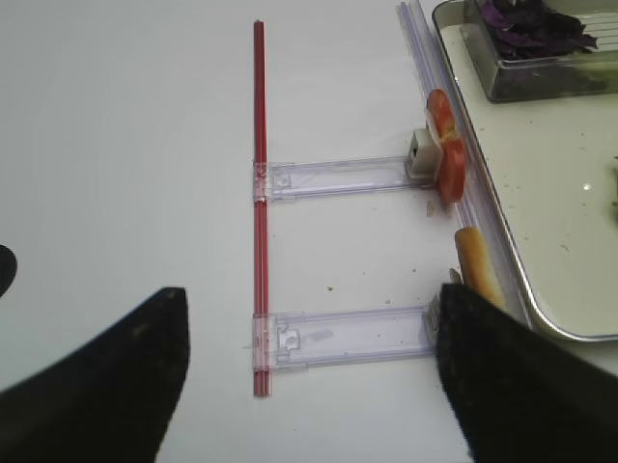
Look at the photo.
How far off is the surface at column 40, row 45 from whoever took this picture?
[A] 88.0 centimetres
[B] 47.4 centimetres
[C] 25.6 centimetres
[B] 47.4 centimetres
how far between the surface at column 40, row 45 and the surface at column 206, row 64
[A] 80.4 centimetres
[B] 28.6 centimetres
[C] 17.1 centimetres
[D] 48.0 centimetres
[C] 17.1 centimetres
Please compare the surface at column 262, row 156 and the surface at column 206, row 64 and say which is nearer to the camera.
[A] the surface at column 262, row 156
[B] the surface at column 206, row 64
[A] the surface at column 262, row 156
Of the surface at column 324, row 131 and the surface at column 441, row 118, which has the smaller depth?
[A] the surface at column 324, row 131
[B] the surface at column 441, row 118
[B] the surface at column 441, row 118
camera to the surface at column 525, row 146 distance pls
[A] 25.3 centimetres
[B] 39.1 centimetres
[B] 39.1 centimetres
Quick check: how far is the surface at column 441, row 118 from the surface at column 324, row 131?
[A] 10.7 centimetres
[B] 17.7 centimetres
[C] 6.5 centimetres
[A] 10.7 centimetres
